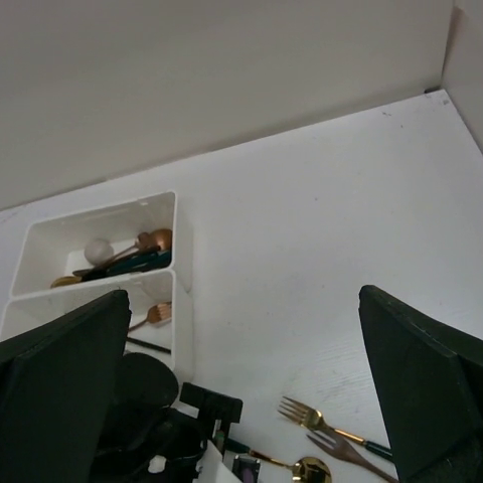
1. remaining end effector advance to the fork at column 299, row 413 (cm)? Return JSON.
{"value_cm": 7.3}
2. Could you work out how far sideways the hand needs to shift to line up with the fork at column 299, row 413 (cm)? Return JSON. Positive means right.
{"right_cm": 5.7}
